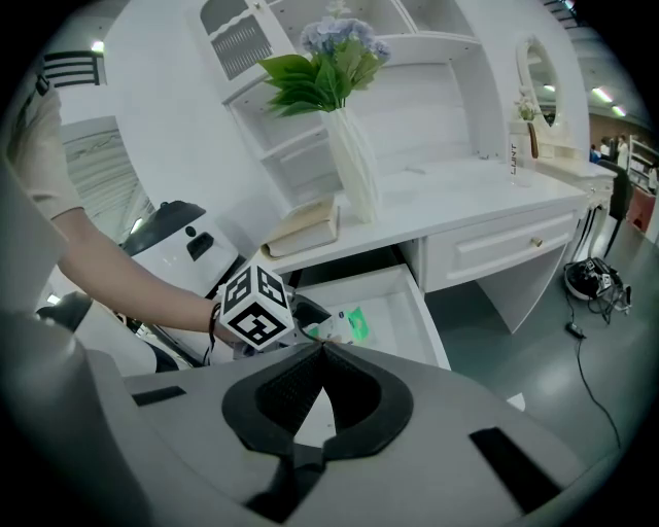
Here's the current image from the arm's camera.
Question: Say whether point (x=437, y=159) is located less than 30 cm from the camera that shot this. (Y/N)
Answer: N

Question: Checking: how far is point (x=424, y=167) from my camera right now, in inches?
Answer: Roughly 21.8 in from the viewpoint.

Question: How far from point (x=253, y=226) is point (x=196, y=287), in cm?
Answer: Somewhere around 50.1 cm.

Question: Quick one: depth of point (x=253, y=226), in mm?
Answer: Roughly 894 mm from the viewpoint.

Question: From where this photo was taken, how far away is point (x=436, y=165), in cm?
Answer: I'd say 54.5 cm.

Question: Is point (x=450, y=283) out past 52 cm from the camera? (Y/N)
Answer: N

